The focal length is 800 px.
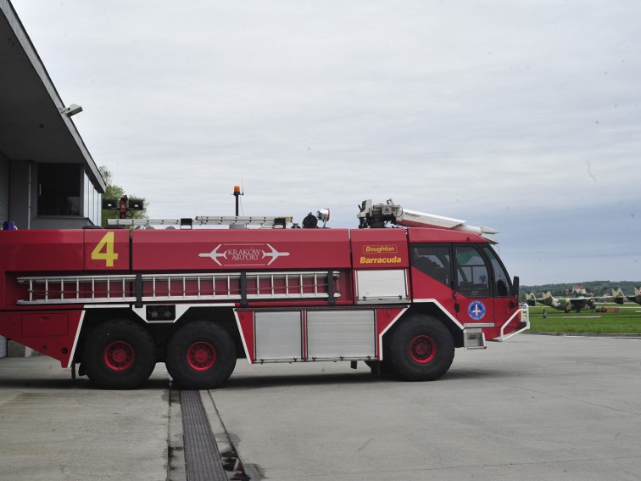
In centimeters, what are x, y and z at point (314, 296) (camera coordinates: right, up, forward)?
(-10, -105, 1496)

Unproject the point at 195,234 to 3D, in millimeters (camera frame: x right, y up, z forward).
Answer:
(-2296, 109, 14651)

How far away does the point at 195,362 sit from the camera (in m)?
14.3

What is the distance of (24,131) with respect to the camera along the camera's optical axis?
2053 centimetres

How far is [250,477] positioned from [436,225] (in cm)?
988

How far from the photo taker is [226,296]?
1462 cm

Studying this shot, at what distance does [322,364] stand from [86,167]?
41.7 ft

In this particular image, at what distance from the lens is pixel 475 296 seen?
1570cm

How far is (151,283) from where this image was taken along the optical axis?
47.3ft

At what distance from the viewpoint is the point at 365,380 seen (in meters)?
15.6

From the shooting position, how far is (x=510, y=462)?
736 cm

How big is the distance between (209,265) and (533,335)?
2383cm

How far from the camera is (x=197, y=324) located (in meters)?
14.4

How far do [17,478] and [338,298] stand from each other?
8935mm

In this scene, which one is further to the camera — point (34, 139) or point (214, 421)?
point (34, 139)

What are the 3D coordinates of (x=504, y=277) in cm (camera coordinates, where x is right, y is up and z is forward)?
(368, -75, 1610)

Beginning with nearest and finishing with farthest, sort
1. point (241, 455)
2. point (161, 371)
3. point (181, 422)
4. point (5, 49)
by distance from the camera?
point (241, 455), point (181, 422), point (5, 49), point (161, 371)

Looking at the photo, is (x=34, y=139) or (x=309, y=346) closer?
(x=309, y=346)

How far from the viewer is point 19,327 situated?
14.0 m

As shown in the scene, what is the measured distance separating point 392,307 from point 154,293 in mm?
4420

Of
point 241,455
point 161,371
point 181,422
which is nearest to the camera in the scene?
point 241,455

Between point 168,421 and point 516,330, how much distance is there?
8.05 metres

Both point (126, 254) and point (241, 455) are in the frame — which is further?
point (126, 254)
